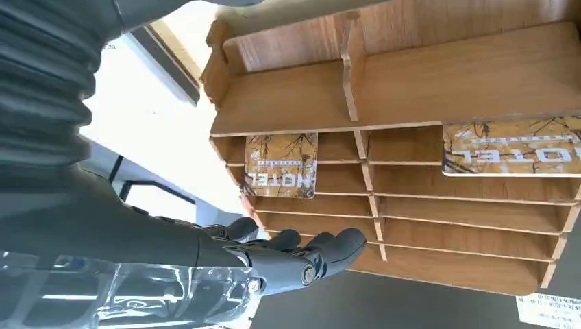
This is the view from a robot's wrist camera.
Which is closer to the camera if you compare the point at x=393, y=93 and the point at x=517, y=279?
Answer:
The point at x=393, y=93.
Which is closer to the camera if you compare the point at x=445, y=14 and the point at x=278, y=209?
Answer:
The point at x=445, y=14.
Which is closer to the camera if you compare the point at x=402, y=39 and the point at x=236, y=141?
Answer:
The point at x=402, y=39.
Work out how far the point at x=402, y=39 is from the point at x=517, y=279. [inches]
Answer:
7.1 in.
